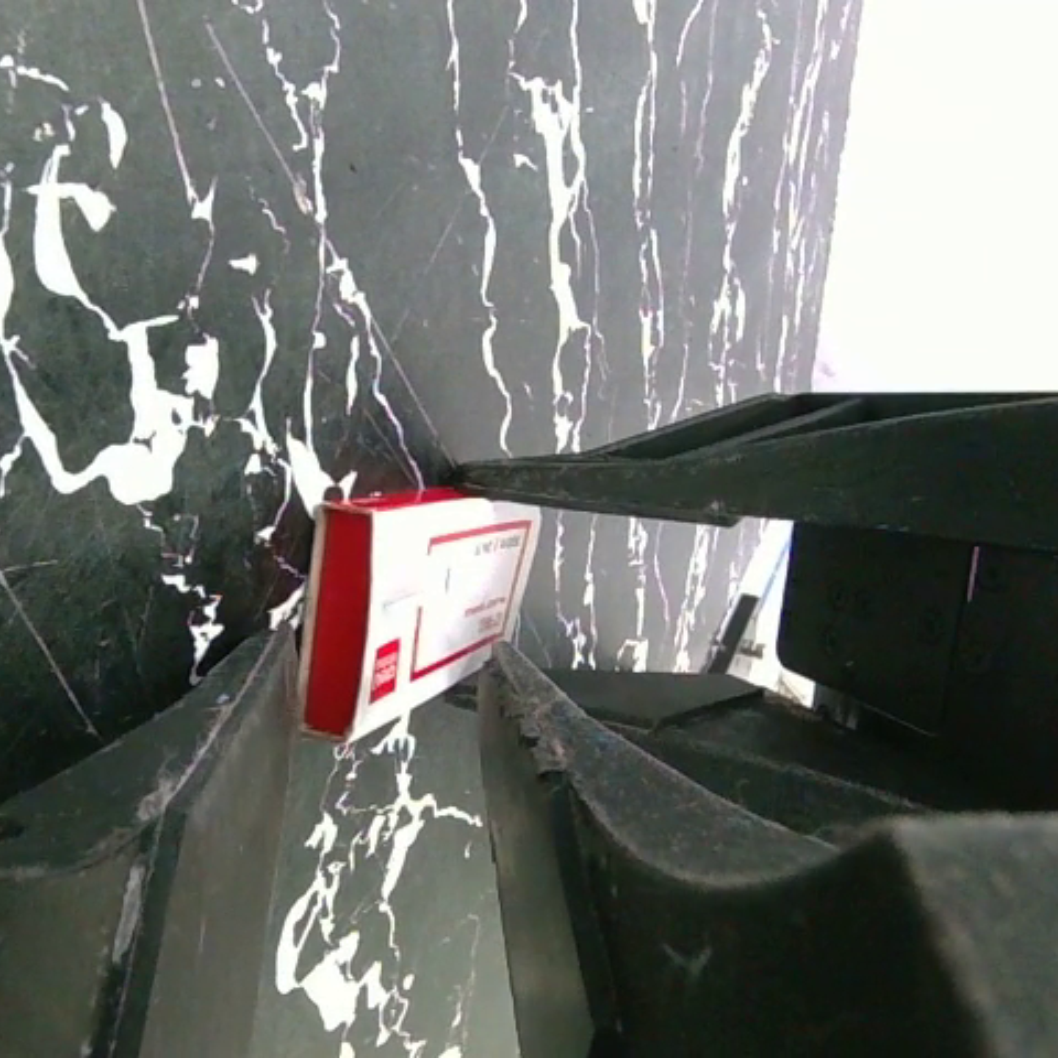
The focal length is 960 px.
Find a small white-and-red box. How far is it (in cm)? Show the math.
Pixel: (419, 552)
Edges: (403, 714), (431, 490)
Span in pixels = √((431 - 403)² + (714 - 490)²) = 226 px
Physical span ≈ 4.0 cm
Depth = focal length · physical span / span in pixels = 960 · 4.0 / 226 = 17.0 cm
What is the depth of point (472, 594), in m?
0.188
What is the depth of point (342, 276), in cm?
14.7
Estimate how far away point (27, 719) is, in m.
0.111
